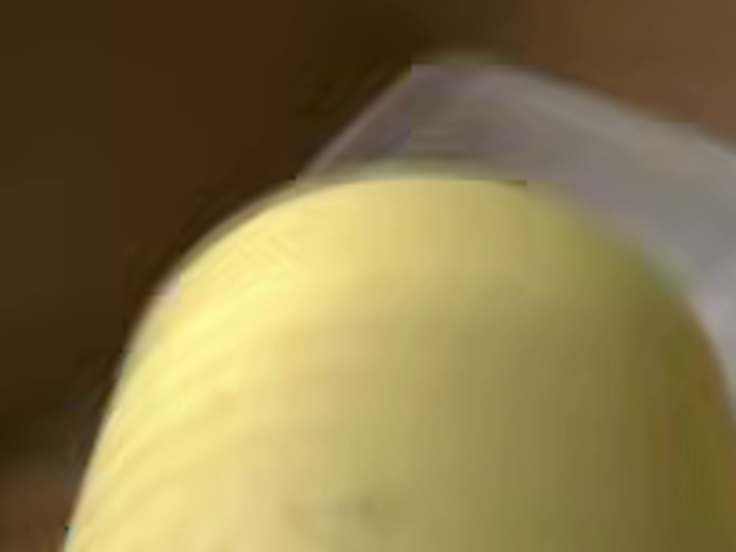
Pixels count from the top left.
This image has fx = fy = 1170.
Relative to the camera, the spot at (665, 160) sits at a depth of 23 inches.
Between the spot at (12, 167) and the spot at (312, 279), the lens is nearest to the spot at (312, 279).
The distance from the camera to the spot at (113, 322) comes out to 38 inches.
